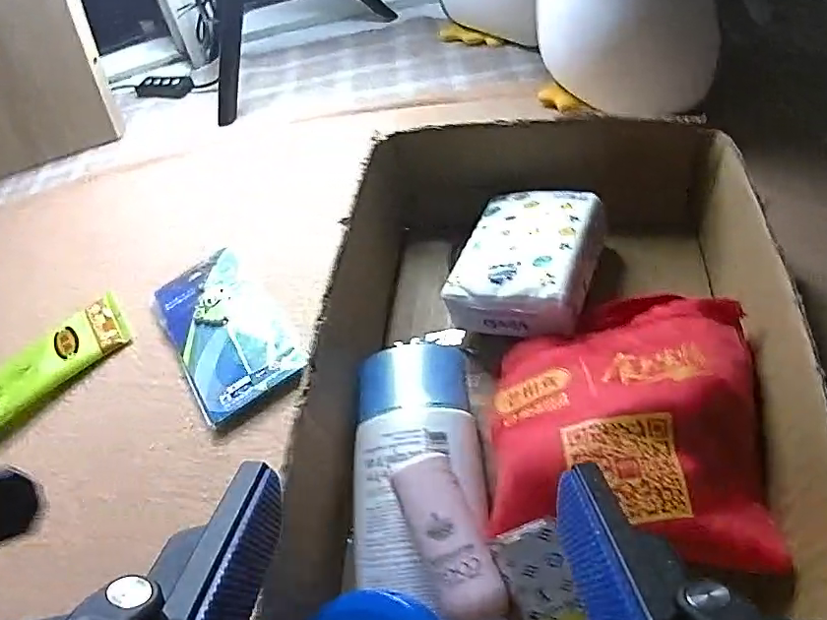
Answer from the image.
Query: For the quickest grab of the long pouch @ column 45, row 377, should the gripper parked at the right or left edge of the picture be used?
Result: Left
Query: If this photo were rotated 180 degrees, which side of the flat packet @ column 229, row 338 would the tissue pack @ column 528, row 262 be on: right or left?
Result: Left
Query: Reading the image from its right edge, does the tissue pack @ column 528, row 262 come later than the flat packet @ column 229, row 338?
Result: No
